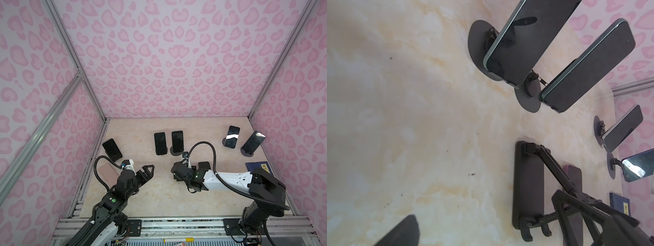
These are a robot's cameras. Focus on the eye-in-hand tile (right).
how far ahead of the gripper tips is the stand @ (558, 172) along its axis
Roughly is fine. about 0.15 metres
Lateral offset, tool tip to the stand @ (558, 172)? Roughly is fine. right by 0.07 metres
